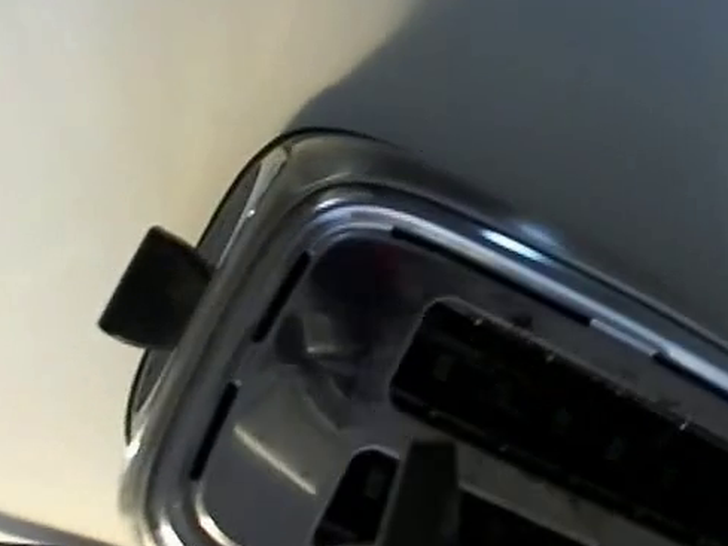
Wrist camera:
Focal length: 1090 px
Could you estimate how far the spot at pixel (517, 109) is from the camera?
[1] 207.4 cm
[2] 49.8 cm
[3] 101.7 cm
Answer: 2
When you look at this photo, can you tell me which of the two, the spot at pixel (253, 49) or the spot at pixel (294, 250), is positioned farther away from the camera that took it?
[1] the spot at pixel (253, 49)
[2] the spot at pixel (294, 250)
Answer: 1
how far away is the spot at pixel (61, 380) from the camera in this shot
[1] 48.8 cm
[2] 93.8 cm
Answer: 1
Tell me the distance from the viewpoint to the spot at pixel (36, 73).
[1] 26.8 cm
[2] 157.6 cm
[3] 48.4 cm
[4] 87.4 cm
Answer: 3
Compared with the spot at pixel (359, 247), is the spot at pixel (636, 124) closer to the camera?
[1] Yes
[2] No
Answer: 2
